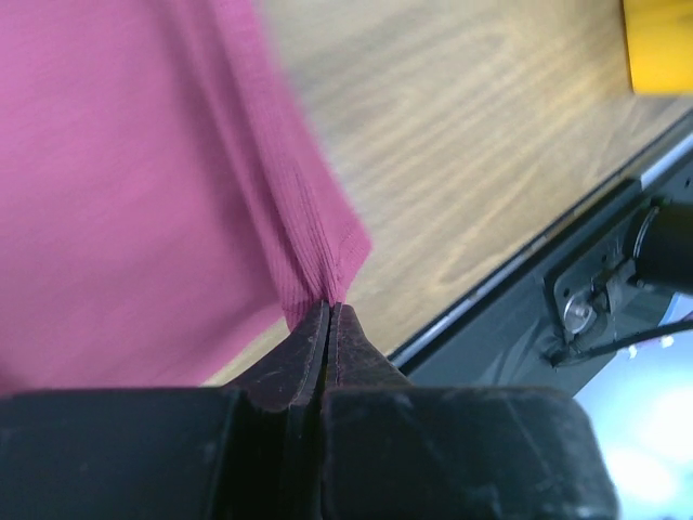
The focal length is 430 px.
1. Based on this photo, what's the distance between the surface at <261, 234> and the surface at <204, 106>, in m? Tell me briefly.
Close to 0.050 m.
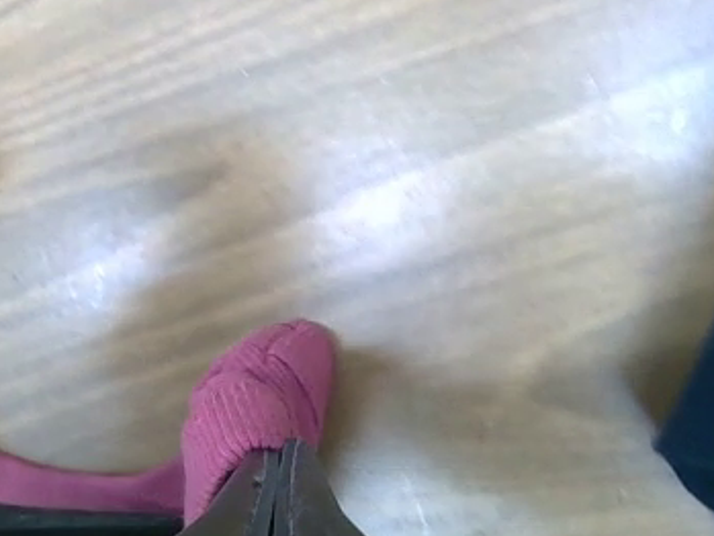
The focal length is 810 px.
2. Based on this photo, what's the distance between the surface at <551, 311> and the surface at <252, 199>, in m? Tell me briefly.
Close to 0.073 m.
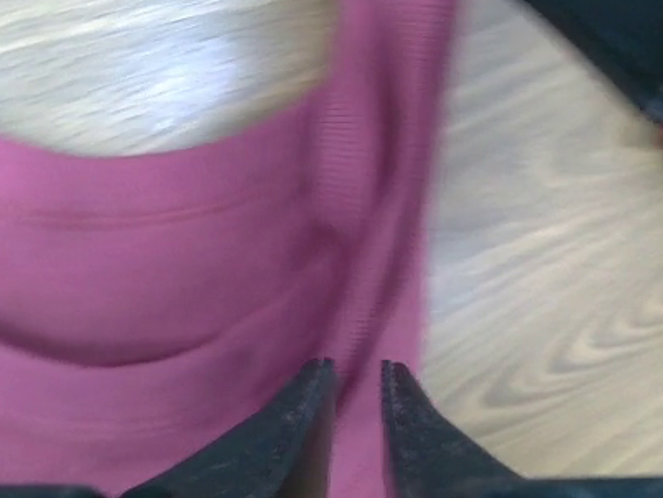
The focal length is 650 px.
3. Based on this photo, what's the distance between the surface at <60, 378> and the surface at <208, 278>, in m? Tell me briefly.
Close to 0.046 m.
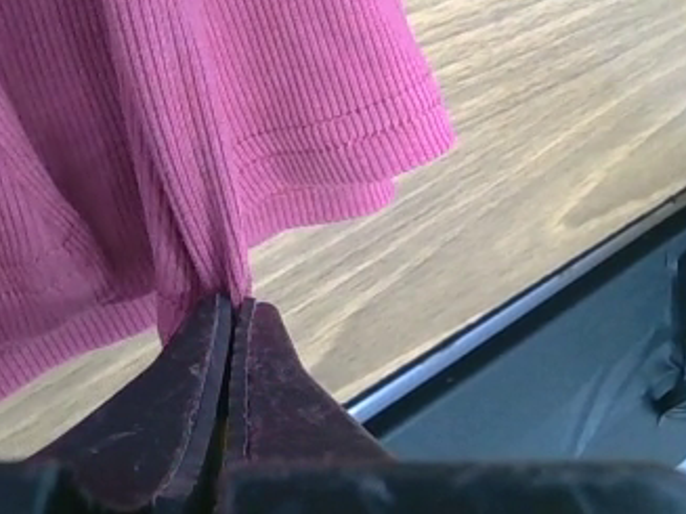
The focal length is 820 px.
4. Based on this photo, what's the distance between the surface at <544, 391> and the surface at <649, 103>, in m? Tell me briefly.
Close to 0.107 m.
